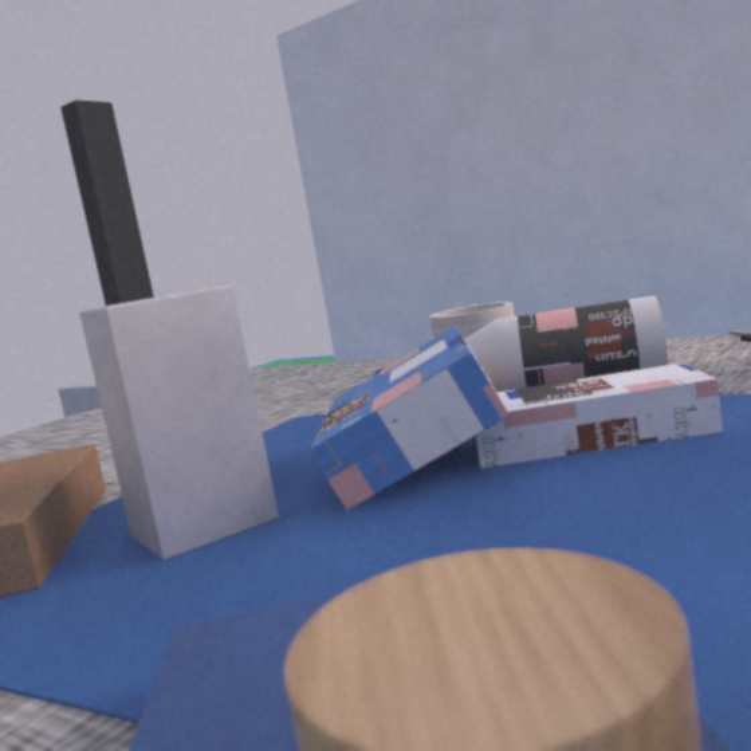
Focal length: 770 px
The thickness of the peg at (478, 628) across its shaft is 45 millimeters.
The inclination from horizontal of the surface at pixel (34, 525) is 90°.
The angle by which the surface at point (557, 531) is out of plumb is 90°.
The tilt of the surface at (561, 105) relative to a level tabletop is 90°.
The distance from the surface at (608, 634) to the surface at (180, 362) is 237 millimeters.
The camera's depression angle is 9°.
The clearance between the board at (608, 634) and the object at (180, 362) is 99 millimeters.
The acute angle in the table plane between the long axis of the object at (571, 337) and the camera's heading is 77°.
